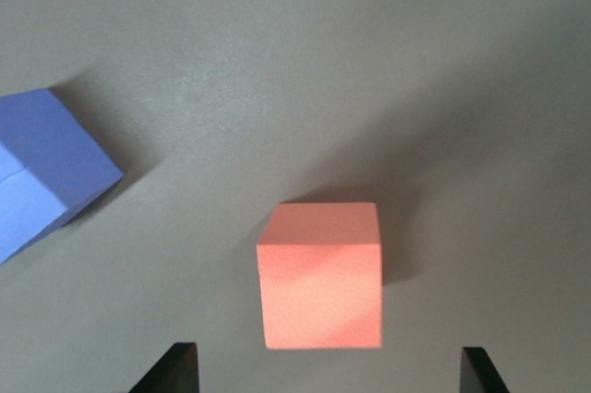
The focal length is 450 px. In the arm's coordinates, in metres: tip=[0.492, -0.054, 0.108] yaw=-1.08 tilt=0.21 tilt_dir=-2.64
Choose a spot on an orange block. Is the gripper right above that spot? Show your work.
Orange block: at (320, 259)
Spot straight below the gripper: (335, 296)
Offset right in the image ≈ -0.006 m
Offset up in the image ≈ 0.020 m
Image right, in the arm's axes = (cos(yaw), sin(yaw)) = (cos(-1.08), sin(-1.08)) = (0.471, -0.882)
Image up, in the arm's axes = (-sin(yaw), cos(yaw)) = (0.882, 0.471)
Move = offset right × image right + offset up × image up = -0.006 × (0.471, -0.882) + 0.020 × (0.882, 0.471) = (0.015, 0.015) m
Target = tip + move = (0.492, -0.054) + (0.015, 0.015) = (0.507, -0.039) m
Length of the move = √(0.015² + 0.015²) = 0.021 m
Lined up (within 0.02 m)? 0.021 ≥ 0.02, so no
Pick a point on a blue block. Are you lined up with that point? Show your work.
Blue block: at (47, 169)
Spot straight below the gripper: (335, 296)
Offset right in the image ≈ -0.135 m
Offset up in the image ≈ 0.064 m
Image right, in the arm's axes = (cos(yaw), sin(yaw)) = (cos(-1.08), sin(-1.08)) = (0.471, -0.882)
Image up, in the arm's axes = (-sin(yaw), cos(yaw)) = (0.882, 0.471)
Move = offset right × image right + offset up × image up = -0.135 × (0.471, -0.882) + 0.064 × (0.882, 0.471) = (-0.007, 0.149) m
Target = tip + move = (0.492, -0.054) + (-0.007, 0.149) = (0.485, 0.095) m
Length of the move = √((-0.007)² + 0.149²) = 0.149 m
Lined up (within 0.02 m)? 0.149 ≥ 0.02, so no
